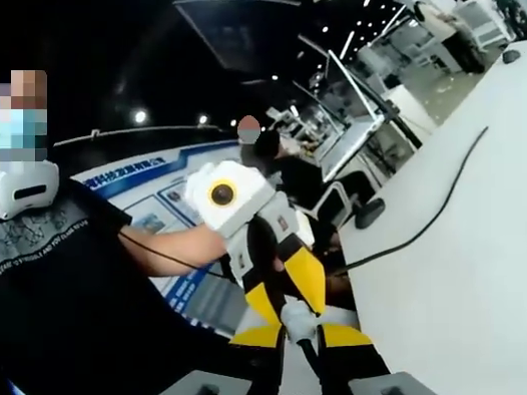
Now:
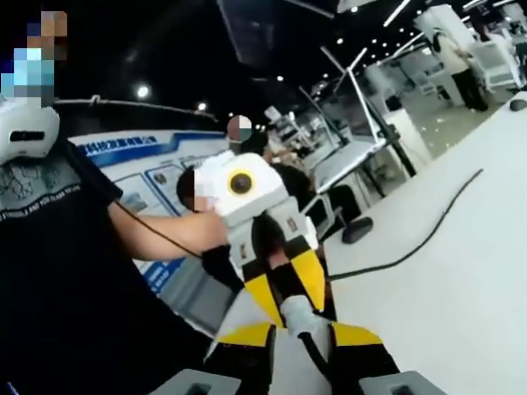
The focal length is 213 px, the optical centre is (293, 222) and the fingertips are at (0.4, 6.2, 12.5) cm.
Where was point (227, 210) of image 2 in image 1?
[217, 222]
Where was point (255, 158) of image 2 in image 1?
[232, 166]
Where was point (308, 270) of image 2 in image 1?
[302, 270]
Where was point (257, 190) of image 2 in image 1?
[241, 197]
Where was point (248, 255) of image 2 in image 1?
[246, 264]
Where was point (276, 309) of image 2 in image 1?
[276, 316]
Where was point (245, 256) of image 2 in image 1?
[244, 265]
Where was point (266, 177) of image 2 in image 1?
[246, 183]
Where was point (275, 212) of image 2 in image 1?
[265, 212]
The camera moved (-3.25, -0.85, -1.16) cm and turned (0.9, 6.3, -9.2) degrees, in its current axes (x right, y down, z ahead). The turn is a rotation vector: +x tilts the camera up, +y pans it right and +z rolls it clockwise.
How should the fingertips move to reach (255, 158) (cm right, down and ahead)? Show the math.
Same point in image 1: (232, 166)
Lens distortion: small
With the camera's turn undone = (232, 166) rotated by (-0.9, -6.3, 9.2) degrees = (216, 156)
Shift in x = 216 - 255 = -39 px
Pixels from centre = 216 - 293 = -77 px
Depth = (focal length * move right - pixels from centre * move ahead) / shift = (213 * (-3.25) - (-77) * (-1.16)) / (-39) = (-692.25 - 89.32) / (-39) = -781.57 / (-39) = 20.0 cm
Right of the camera ~ -3.7 cm
Down from the camera ~ -6.3 cm
Offset = (right, down, depth) - fingertips = (-3.7, -6.3, 20.0) - (0.4, 6.2, 12.5) = (-4.1, -12.5, 7.5) cm
Is that point where the fingertips would close? no
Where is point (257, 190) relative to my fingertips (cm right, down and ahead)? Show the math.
Same point in image 1: (241, 197)
Lens distortion: small
With the camera's turn undone = (241, 197) rotated by (-0.9, -6.3, 9.2) degrees = (220, 189)
Shift in x = 220 - 257 = -37 px
Pixels from centre = 220 - 293 = -73 px
Depth = (focal length * move right - pixels from centre * move ahead) / shift = (213 * (-3.25) - (-73) * (-1.16)) / (-37) = (-692.25 - 84.68) / (-37) = -776.93 / (-37) = 21.0 cm
Right of the camera = (x - centre x) * depth / focal length = (257 - 293) * 21.0 / 213 = -3.5 cm
Down from the camera = (y - centre y) * depth / focal length = (190 - 222) * 21.0 / 213 = -3.2 cm
Offset = (right, down, depth) - fingertips = (-3.5, -3.2, 21.0) - (0.4, 6.2, 12.5) = (-3.9, -9.4, 8.5) cm
Is that point where the fingertips would close? no
